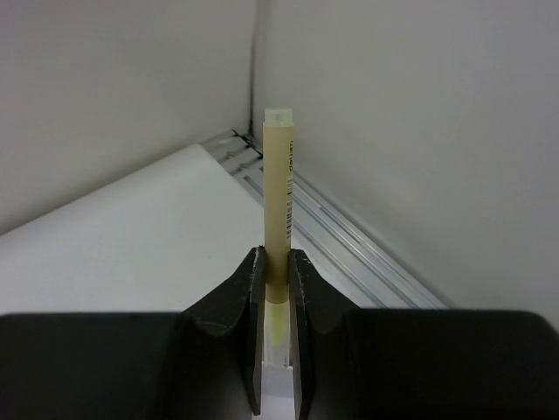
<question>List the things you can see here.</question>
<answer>A yellow pen-like object, black gripper jaws, a white surface, silvery rails and grey walls.</answer>
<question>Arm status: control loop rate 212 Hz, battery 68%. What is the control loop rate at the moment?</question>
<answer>212 Hz</answer>
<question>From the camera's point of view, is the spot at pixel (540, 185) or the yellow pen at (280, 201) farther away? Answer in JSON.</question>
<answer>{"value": "spot at pixel (540, 185)"}</answer>
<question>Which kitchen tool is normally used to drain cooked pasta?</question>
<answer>A colander</answer>
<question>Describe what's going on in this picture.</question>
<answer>A black gripper is holding a slim, pale yellow pen-like object upright. Behind it are a flat white surface and some silvery rails, with plain grey walls around them. The lighting is fairly dim.</answer>
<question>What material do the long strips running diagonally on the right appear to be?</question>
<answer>Silvery metal</answer>
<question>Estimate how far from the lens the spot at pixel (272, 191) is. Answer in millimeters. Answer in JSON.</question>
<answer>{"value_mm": 135}</answer>
